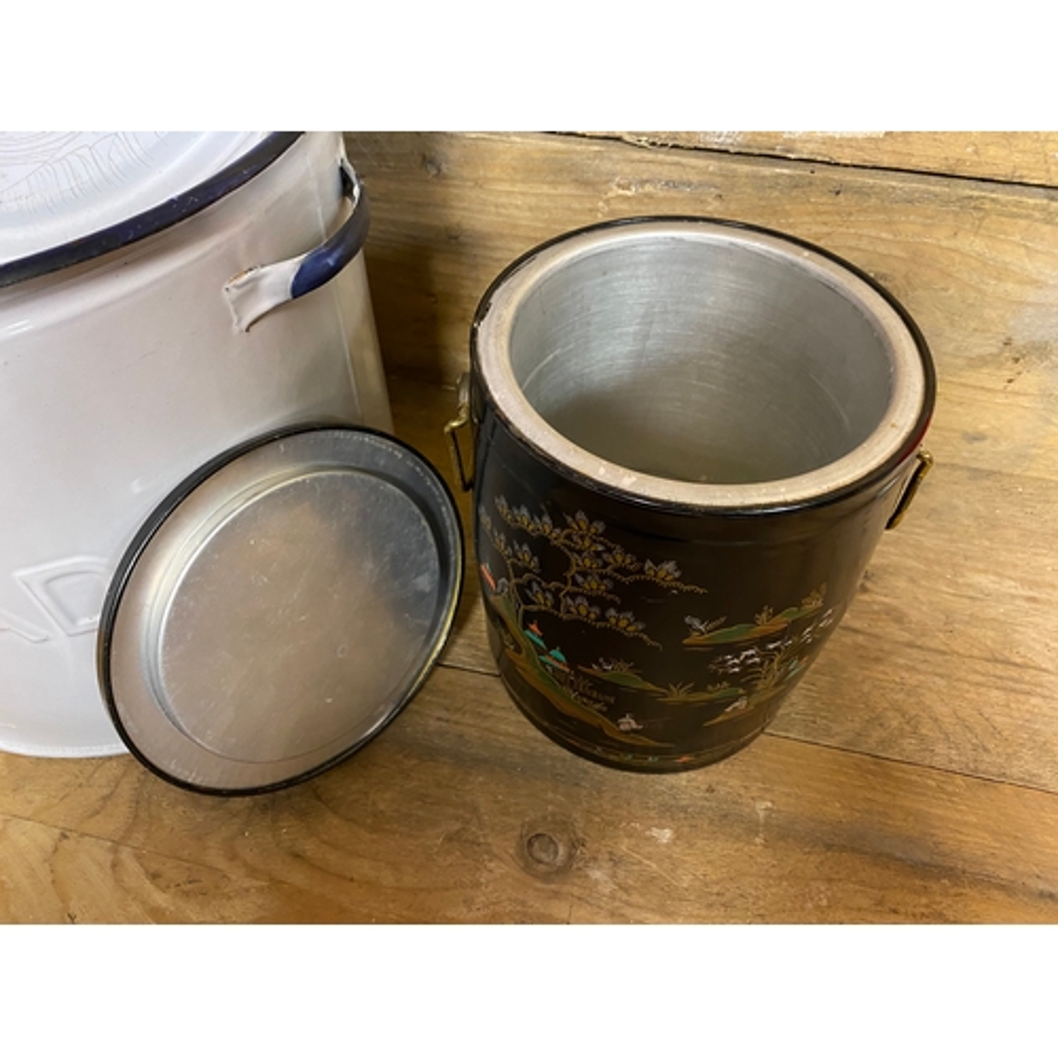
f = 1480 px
How far is the blue enamel handle @ [301, 267] from the round metal lid @ [282, 610]? 6.0 in
the round metal lid @ [282, 610] how wide 7.0 in
From the camera, how far is the metal rim of bucket? 21.2 in
The blue enamel handle @ [301, 267] — depth? 22.7 in
